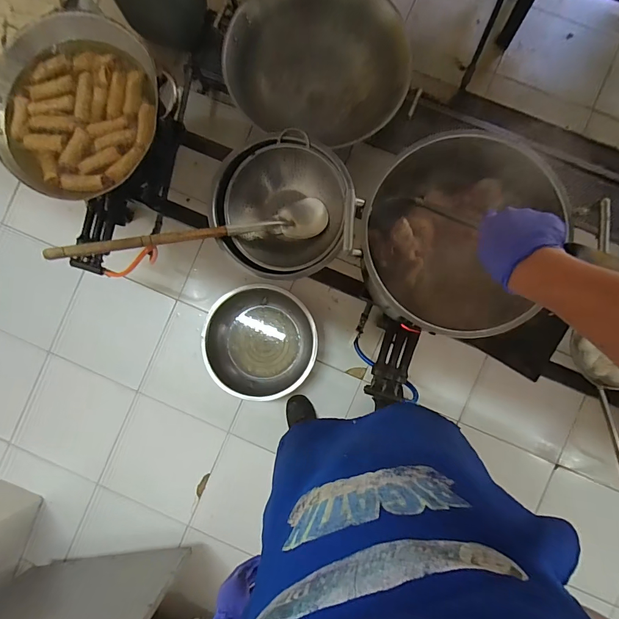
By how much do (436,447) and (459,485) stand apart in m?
0.14

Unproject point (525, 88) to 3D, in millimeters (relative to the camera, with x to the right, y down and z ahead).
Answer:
(758, -770, 1372)

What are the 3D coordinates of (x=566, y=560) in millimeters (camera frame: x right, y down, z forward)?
(244, 240, 342)

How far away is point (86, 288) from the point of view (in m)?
1.45

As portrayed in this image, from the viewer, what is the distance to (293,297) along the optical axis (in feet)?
4.42

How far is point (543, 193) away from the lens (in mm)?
751

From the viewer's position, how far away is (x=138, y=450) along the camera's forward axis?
1.40 metres

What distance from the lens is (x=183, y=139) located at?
1.21 meters

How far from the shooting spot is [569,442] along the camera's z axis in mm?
1329

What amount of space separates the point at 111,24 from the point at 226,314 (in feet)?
2.77

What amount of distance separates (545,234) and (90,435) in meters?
1.57

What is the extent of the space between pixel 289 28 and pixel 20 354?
1.51 meters

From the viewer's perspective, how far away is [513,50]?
4.810 ft

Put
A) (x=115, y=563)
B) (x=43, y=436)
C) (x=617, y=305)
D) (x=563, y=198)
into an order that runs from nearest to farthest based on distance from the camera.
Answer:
(x=617, y=305)
(x=563, y=198)
(x=115, y=563)
(x=43, y=436)

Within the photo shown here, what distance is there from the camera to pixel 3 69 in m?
1.02

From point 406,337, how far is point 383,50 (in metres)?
0.98

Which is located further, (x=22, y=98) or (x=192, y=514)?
(x=192, y=514)

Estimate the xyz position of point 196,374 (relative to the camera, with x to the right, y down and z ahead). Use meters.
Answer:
(-0.425, 0.251, 1.423)

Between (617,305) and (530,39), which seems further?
(530,39)

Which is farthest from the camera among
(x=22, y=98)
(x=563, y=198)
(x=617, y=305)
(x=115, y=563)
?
(x=115, y=563)

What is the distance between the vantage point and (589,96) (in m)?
1.44

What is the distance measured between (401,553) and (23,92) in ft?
4.34

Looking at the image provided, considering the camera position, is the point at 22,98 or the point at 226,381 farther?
the point at 226,381
